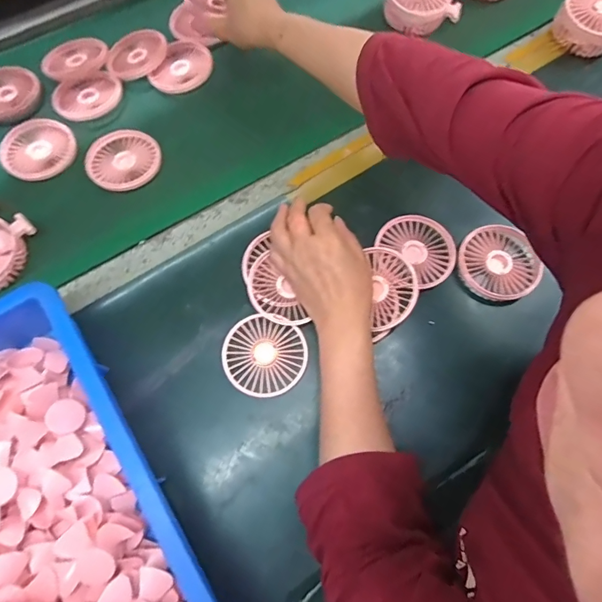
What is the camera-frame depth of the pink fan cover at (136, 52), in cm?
57.8
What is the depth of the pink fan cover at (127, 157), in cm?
52.1
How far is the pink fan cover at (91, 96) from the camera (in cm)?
56.0
